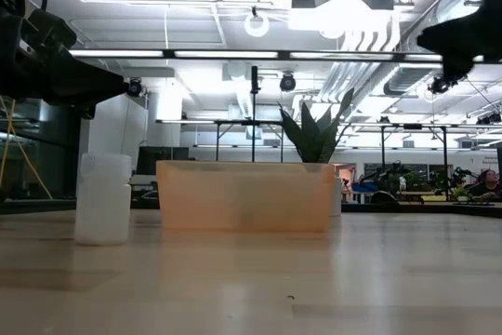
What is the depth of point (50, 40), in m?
0.395
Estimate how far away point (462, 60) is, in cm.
38.7
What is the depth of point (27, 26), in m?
0.325
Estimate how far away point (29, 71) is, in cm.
37.0
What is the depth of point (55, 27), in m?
0.394
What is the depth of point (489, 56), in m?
0.388
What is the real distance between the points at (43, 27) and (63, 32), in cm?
3.0
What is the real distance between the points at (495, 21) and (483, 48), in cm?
2.9
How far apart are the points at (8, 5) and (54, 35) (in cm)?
7.3
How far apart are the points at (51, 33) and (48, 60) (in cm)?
6.8
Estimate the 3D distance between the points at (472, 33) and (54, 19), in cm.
51.0
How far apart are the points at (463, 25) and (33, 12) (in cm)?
52.5
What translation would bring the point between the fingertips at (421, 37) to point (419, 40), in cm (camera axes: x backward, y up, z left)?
-0.6, -0.1, -0.1
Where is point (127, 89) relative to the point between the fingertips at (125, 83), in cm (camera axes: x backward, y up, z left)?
-1.3, -0.6, 0.2
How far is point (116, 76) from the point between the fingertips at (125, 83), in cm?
1.9
